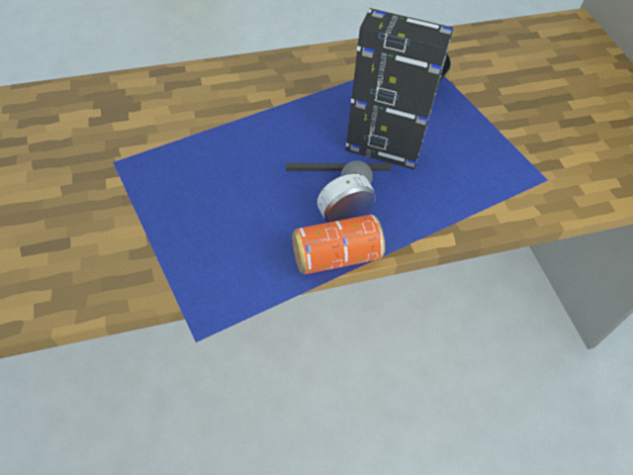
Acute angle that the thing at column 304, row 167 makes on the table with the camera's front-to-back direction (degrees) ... 85
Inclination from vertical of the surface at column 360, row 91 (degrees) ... 0
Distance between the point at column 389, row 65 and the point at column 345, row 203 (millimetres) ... 204
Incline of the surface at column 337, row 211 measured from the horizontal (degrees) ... 90
